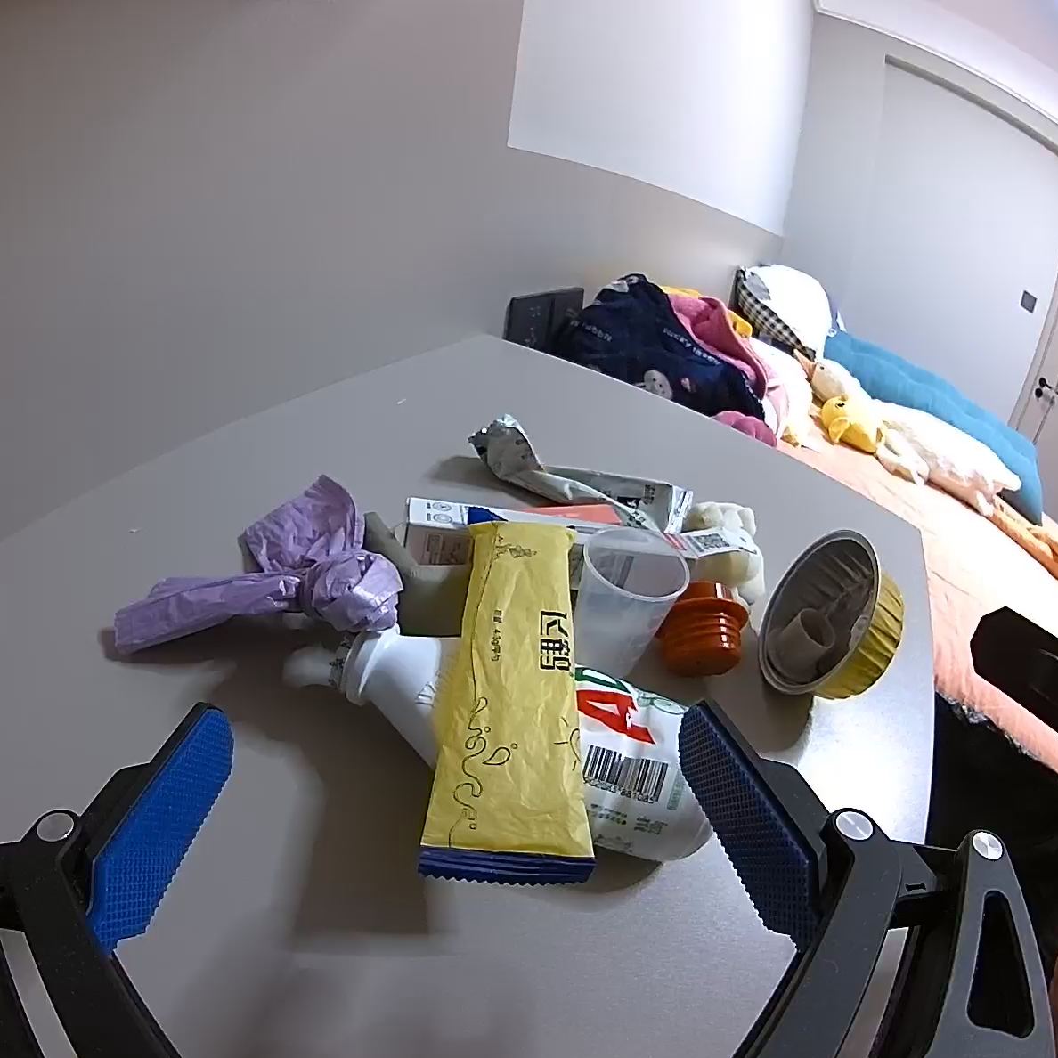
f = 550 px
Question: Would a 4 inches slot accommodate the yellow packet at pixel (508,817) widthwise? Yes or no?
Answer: Yes.

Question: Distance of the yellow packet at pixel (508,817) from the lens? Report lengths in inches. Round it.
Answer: 5 inches or so.

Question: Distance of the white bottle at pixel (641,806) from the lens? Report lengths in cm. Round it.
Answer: Roughly 15 centimeters.

